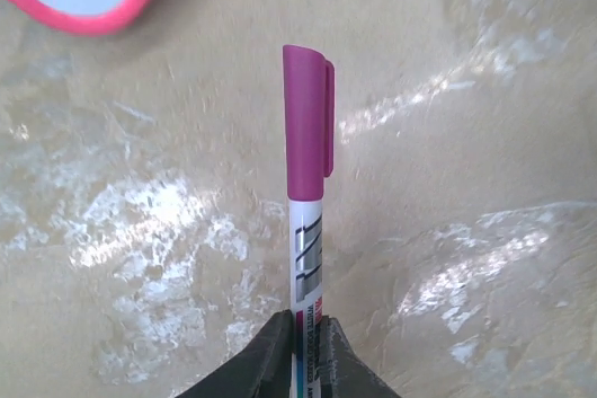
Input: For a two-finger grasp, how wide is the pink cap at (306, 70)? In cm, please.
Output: 1.4 cm.
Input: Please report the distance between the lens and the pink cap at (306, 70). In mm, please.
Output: 116 mm.
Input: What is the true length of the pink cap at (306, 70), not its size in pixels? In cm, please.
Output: 4.0 cm.
